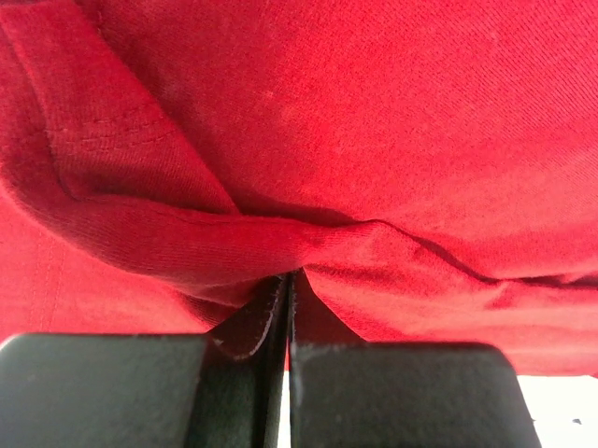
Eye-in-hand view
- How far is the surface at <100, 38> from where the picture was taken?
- Somewhere near 77 millimetres.
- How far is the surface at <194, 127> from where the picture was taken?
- Somewhere near 93 millimetres.
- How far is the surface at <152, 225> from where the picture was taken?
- Somewhere near 99 millimetres.
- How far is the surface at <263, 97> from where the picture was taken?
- Somewhere near 87 millimetres.
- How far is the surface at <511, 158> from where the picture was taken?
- Somewhere near 99 millimetres.
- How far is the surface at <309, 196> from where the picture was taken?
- Somewhere near 107 millimetres.
